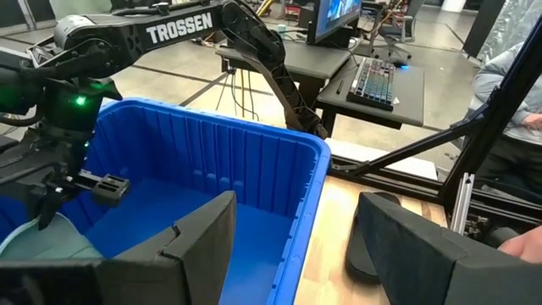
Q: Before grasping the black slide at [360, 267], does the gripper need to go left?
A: No
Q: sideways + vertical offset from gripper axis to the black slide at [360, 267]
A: Right: 140 mm; down: 290 mm
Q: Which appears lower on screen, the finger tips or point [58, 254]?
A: Point [58, 254]
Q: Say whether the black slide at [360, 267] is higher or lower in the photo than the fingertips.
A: Lower
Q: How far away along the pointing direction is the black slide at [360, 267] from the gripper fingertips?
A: Approximately 284 mm
